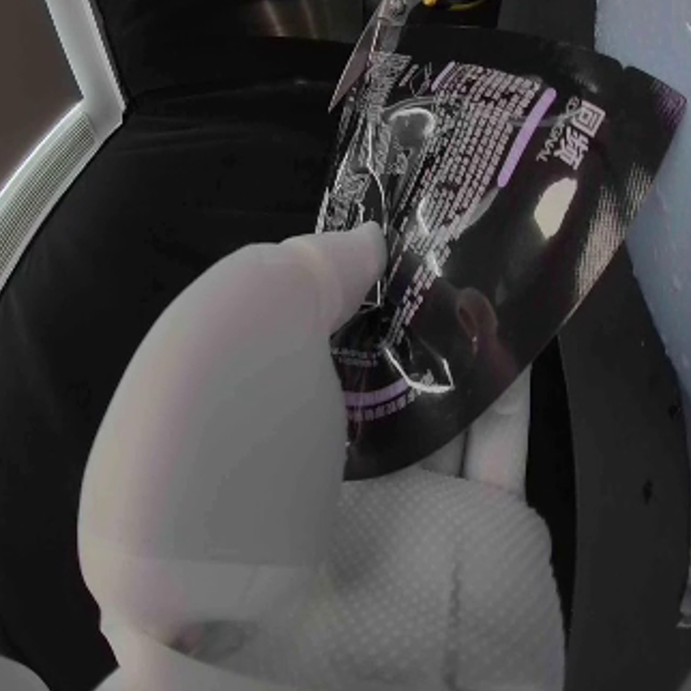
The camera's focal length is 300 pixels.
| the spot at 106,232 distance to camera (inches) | 28.6 |
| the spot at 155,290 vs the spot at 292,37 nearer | spot at 155,290 |
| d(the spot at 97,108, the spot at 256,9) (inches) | 32.6 |
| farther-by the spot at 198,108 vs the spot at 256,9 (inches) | 7.6 |
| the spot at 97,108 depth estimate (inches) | 32.2 |
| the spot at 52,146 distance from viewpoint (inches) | 27.0 |
